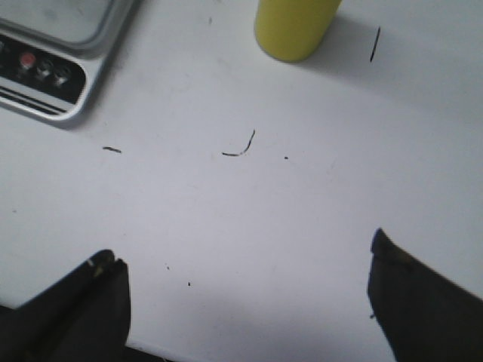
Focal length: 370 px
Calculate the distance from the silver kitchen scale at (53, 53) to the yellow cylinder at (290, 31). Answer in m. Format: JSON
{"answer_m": 0.193}

